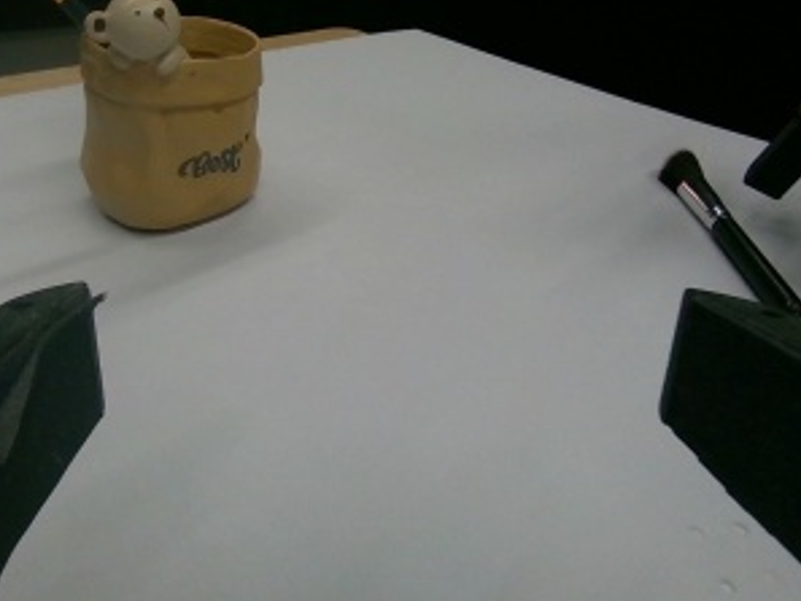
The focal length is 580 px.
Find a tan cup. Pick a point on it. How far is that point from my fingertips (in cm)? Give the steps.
Where the fingertips would meet: pixel (371, 310), depth ≈ 11.2 cm
Tan cup: pixel (171, 149), depth ≈ 24.4 cm
Ahead = object depth - fingertip depth = 24.4 - 11.2 = 13.2 cm
Right of the fingertips ≈ -7.3 cm
Down from the fingertips ≈ -6.1 cm
Total distance = √(ahead² + right² + down²) = √(13.2² + (-7.3)² + (-6.1)²) = 16.3 cm
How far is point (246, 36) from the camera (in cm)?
27.1
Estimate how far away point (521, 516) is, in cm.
17.0
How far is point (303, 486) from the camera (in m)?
0.171
